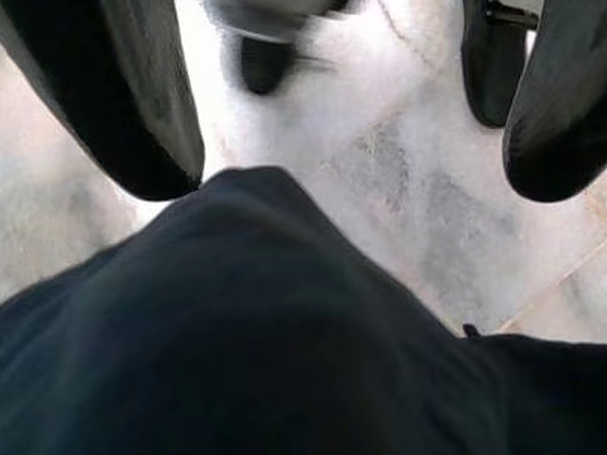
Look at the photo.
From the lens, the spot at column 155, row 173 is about 89 millimetres away.
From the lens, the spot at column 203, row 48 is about 625 millimetres away.
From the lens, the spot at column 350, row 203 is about 638 millimetres away.
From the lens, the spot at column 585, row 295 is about 648 millimetres away.
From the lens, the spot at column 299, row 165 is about 634 millimetres away.
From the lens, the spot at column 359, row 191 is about 638 millimetres away.
